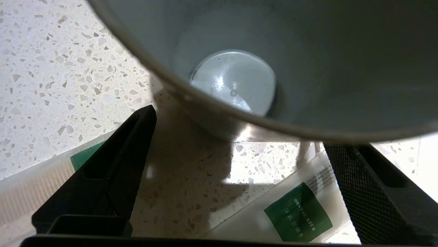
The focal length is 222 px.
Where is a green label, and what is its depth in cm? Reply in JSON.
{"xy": [297, 216], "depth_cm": 11.7}
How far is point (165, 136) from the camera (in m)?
0.13
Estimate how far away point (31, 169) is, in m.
0.13
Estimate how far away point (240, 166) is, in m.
0.13
